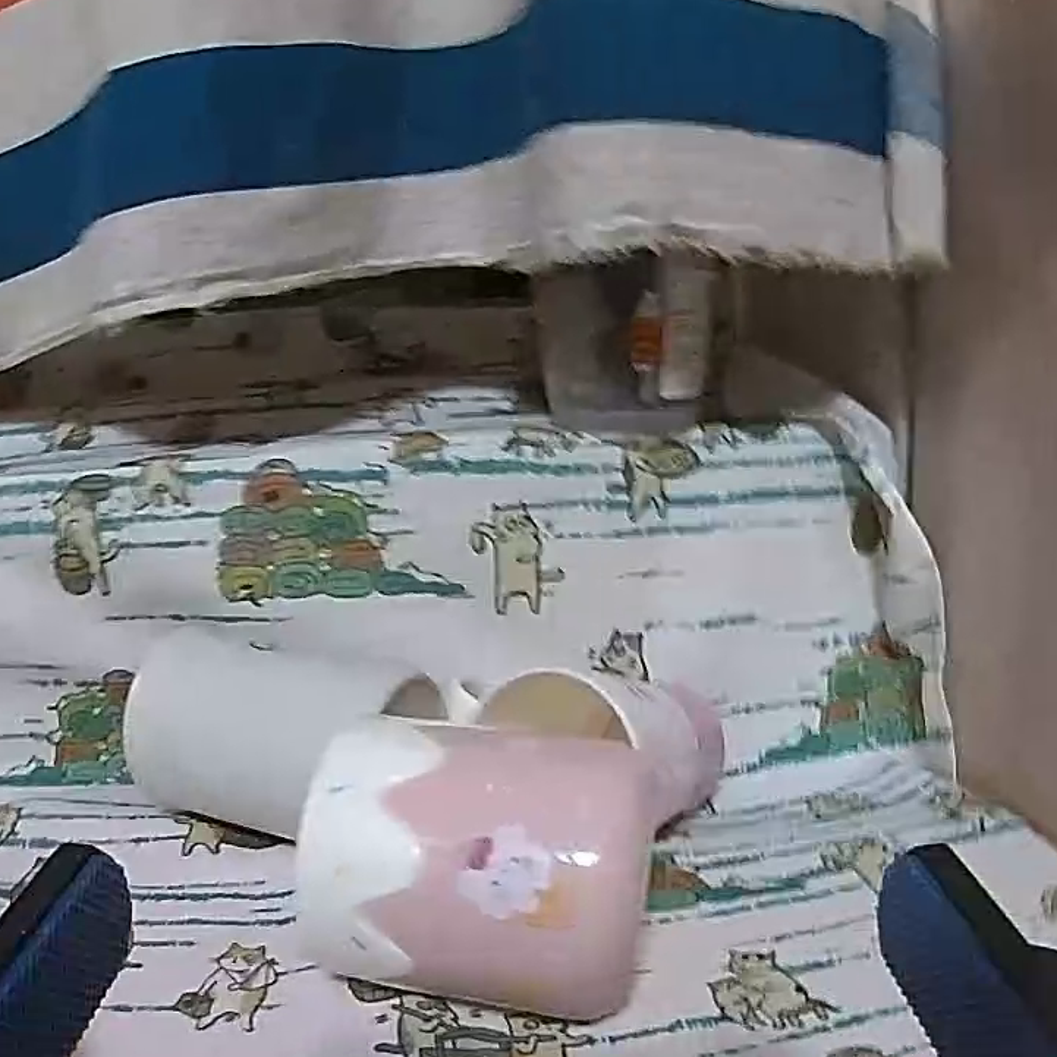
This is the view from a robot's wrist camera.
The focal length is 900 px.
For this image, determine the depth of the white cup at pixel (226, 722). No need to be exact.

Looks like 0.33 metres.

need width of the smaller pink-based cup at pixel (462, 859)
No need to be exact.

Around 0.09 metres, I'd say.

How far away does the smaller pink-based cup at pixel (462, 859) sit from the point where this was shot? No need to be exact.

0.23 metres or so.

